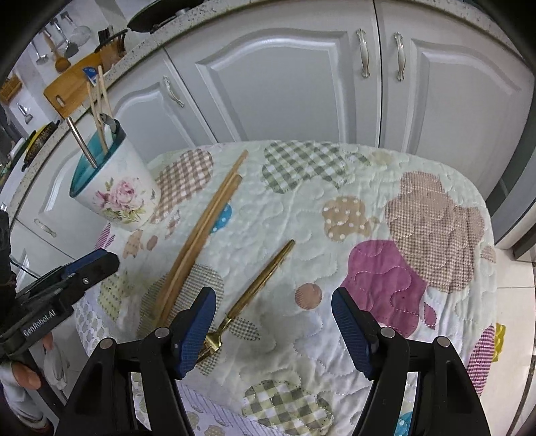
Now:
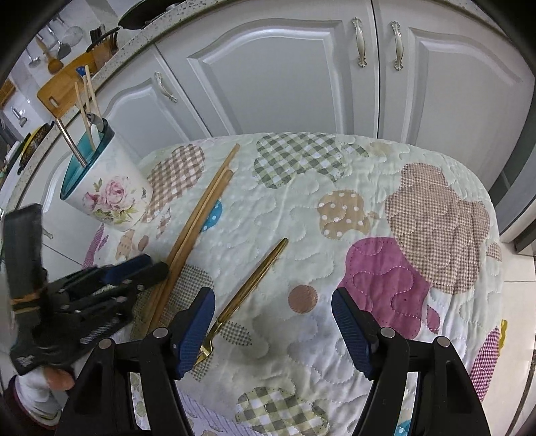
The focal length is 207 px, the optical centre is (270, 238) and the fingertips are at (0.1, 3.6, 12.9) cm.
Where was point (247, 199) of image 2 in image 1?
[256, 203]
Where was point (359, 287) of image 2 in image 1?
[361, 285]
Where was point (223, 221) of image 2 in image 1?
[232, 224]
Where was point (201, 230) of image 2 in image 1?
[210, 231]
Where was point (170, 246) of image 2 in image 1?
[179, 247]
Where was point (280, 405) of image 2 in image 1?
[286, 398]
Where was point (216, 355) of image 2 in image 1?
[224, 349]
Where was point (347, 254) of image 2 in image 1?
[350, 255]
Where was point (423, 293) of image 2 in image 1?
[420, 291]
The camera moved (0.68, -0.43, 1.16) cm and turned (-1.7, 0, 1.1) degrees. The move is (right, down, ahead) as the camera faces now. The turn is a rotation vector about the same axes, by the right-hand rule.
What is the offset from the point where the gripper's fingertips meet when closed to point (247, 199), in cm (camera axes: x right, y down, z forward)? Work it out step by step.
Same point in image 1: (256, 203)
Lens distortion: small
Corrected for the turn = (256, 203) rotated by (1.7, 0, -1.1) degrees = (255, 197)
Disparity in x = 255 − 247 = 8 px, too small to triangulate
Depth by eye ≈ 20.6 cm
Right of the camera = (x − centre x) × depth ÷ focal length = (247 − 270) × 20.6 ÷ 207 = -2.3 cm
Down from the camera = (y − centre y) × depth ÷ focal length = (199 − 238) × 20.6 ÷ 207 = -3.9 cm
Offset = (right, down, depth) − fingertips = (-2.3, -3.9, 20.6) − (0.1, 3.6, 12.9) = (-2.4, -7.5, 7.7) cm
Between the fingers? no
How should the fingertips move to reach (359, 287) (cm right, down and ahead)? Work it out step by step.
Same point in image 1: (361, 285)
Lens distortion: small
Corrected for the turn = (361, 285) rotated by (1.7, 0, -1.1) degrees = (361, 277)
Disparity in y = 277 − 287 = -10 px
Pixels from centre = 277 − 238 = 39 px
Depth = (focal length × move down − pixels from centre × move ahead) ÷ disparity = (207 × (-0.43) − 39 × 1.16) ÷ (-10) = (-89.01 − 45.24) ÷ (-10) = -134.25 ÷ (-10) = 13.4 cm
Right of the camera ≈ 6.3 cm
Down from the camera ≈ 3.5 cm
Offset = (right, down, depth) − fingertips = (6.3, 3.5, 13.4) − (0.1, 3.6, 12.9) = (6.2, -0.1, 0.5) cm
Between the fingers? no
